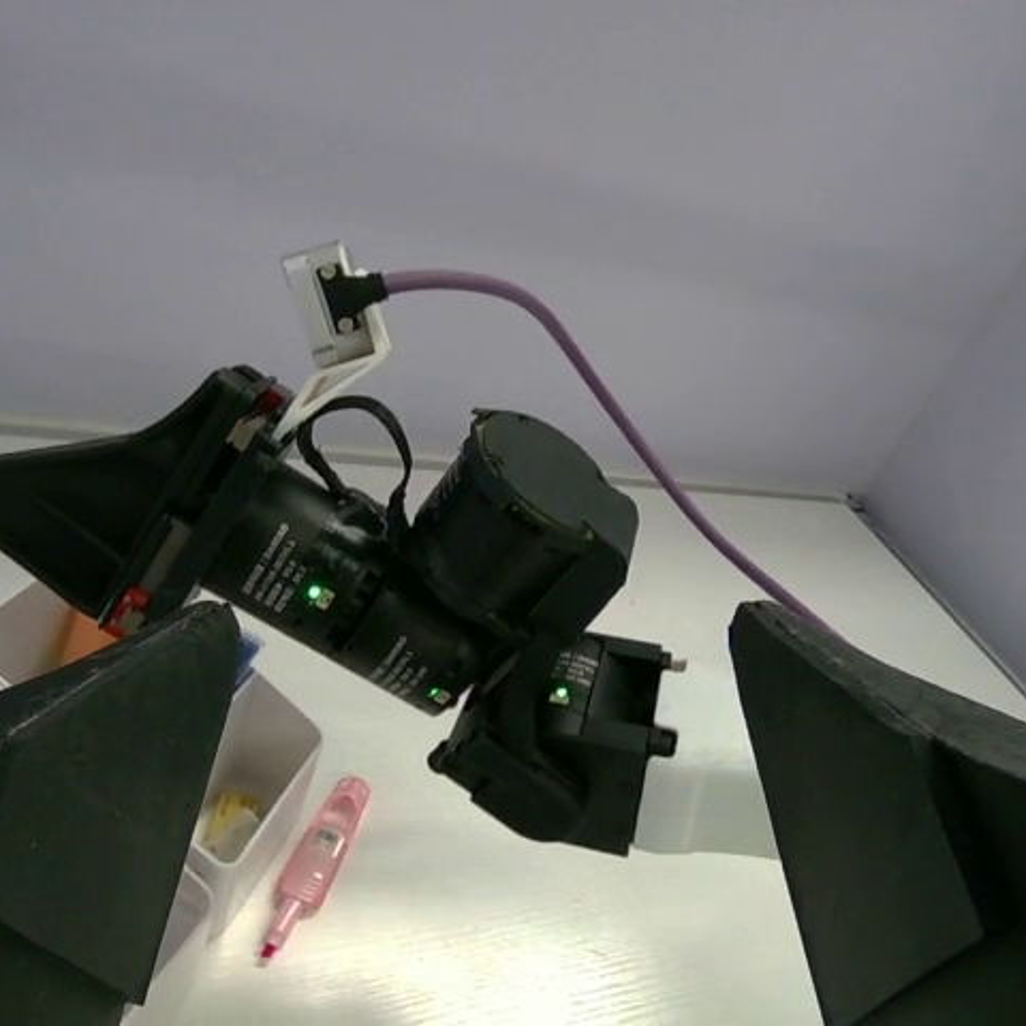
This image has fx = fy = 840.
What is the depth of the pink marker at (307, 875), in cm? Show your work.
Physical span: about 11.3 cm
Endpoints: (264, 963), (356, 779)
Span in the image = sqrt((356 - 264)^2 + (963 - 779)^2) = 206 px
Depth = focal length * physical span / span in the image = 840 * 11.3 / 206 = 46.1 cm
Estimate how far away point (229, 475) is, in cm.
27.2
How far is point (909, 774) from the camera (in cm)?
8.5
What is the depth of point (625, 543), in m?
0.280
